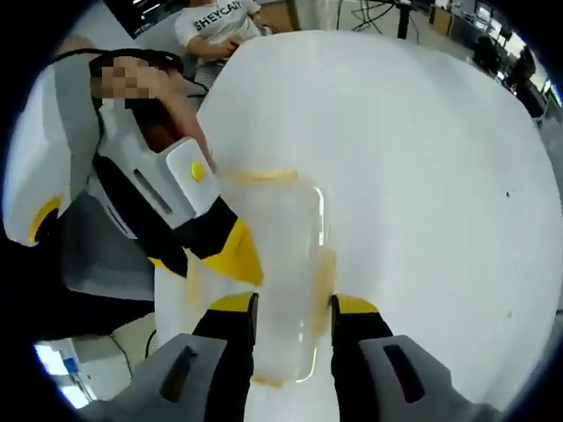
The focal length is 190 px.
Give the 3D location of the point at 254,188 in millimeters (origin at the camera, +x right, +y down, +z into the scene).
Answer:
(-41, -31, 226)

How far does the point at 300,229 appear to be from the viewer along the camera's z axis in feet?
0.67

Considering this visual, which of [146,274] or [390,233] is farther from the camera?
[146,274]

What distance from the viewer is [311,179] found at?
21.4 centimetres

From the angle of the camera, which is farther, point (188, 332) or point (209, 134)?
point (209, 134)

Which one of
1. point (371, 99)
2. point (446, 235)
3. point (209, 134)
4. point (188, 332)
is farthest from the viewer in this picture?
point (209, 134)

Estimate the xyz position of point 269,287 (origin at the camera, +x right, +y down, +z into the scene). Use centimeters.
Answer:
(-2.0, 8.1, 19.3)

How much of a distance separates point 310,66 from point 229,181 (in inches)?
10.72

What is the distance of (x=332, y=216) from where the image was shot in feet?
0.65

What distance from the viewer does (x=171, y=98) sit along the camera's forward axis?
6.3 cm

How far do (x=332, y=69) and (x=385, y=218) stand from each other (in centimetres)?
28.3

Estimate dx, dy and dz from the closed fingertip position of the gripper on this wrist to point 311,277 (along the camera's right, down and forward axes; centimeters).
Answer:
(1.4, 1.1, 6.0)

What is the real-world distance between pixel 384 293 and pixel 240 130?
289mm

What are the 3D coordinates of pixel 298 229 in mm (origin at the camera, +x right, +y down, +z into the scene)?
(12, 17, 203)

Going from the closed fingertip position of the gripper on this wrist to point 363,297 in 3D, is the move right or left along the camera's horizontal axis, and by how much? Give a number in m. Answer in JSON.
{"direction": "right", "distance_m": 0.069}

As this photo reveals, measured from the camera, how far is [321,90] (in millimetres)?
249

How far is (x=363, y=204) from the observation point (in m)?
0.20

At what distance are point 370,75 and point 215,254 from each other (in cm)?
36.6

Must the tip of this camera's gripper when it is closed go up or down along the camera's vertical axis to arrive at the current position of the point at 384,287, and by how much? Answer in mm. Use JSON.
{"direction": "down", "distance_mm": 23}

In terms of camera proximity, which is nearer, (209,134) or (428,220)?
(428,220)

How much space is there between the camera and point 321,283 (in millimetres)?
184

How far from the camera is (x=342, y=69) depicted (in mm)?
257

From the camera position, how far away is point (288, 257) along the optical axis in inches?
7.78

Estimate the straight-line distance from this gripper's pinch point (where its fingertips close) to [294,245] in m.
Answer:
0.07

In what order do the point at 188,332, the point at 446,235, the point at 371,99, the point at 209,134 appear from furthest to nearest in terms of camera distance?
the point at 209,134 > the point at 371,99 > the point at 188,332 > the point at 446,235

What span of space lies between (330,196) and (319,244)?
0.06 m

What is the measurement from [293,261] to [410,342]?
154 millimetres
